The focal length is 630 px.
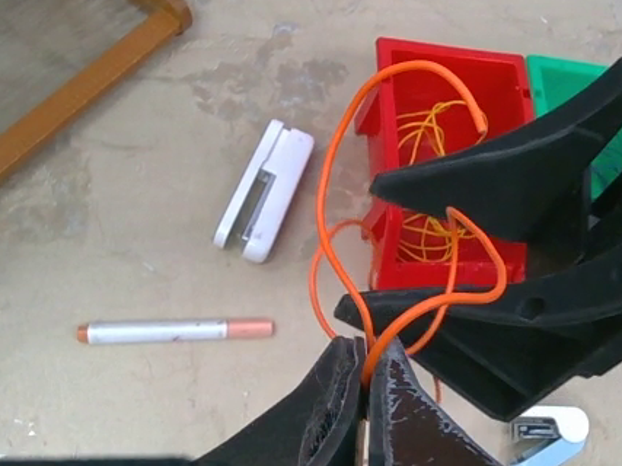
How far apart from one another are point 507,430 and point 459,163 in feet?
0.914

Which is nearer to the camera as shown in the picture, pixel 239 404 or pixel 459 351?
pixel 459 351

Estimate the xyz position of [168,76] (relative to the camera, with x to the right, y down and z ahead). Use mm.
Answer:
(-106, -119, 498)

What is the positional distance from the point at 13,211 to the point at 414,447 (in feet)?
1.390

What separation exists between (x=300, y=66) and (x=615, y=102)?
340 millimetres

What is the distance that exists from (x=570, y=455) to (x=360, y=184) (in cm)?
25.8

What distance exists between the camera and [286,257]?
0.468 m

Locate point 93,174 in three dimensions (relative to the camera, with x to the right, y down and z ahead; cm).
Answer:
(-14.9, -4.1, 46.4)

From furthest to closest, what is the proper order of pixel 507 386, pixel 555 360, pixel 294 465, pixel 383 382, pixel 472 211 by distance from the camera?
1. pixel 472 211
2. pixel 507 386
3. pixel 555 360
4. pixel 383 382
5. pixel 294 465

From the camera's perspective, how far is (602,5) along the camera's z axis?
612 millimetres

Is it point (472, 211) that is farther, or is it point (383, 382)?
point (472, 211)

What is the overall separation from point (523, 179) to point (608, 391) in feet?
1.024

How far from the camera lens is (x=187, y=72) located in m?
0.503

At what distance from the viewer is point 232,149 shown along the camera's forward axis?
48.8cm

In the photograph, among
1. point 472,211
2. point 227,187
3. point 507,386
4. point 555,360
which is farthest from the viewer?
point 227,187

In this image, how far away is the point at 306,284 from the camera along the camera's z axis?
46.4 centimetres

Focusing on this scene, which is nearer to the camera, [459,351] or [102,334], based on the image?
[459,351]

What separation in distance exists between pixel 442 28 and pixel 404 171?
342mm

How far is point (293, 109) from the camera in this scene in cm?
50.8

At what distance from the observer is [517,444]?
1.471ft

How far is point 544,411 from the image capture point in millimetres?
436

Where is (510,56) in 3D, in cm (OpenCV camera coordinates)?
(15.4, -13.6, 46.6)

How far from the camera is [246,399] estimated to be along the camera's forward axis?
1.414ft
